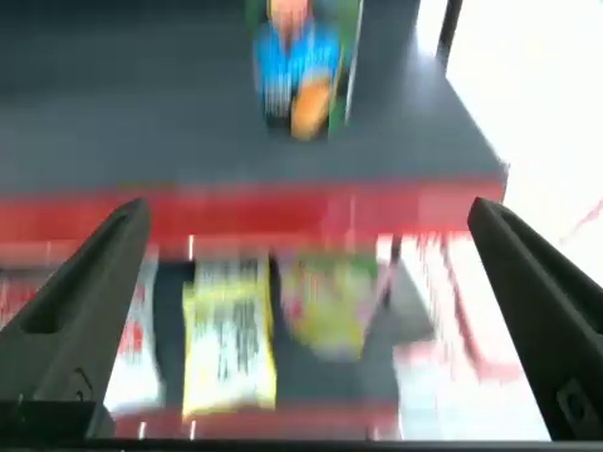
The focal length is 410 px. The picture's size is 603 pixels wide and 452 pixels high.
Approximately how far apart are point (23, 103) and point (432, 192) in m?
0.369

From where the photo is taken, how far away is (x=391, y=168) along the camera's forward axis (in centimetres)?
33.5

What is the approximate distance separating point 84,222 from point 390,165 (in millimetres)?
239

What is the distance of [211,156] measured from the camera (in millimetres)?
331

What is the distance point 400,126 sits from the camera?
36.5cm

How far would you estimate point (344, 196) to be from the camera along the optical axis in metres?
0.321

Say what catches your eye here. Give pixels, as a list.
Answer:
- green can (308, 63)

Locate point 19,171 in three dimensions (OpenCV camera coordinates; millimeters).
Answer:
(-218, -42, 303)

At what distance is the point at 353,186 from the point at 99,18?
370 millimetres

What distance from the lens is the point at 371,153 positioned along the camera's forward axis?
0.344 meters

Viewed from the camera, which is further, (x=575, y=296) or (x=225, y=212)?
(x=225, y=212)

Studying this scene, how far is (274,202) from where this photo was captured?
1.043ft

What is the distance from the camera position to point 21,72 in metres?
0.395

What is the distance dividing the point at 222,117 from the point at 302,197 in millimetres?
112

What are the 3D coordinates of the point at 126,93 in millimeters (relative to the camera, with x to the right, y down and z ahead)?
(-167, -126, 380)

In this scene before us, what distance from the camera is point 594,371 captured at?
0.247ft

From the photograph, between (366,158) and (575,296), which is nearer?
(575,296)

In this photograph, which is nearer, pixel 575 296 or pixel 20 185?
pixel 575 296
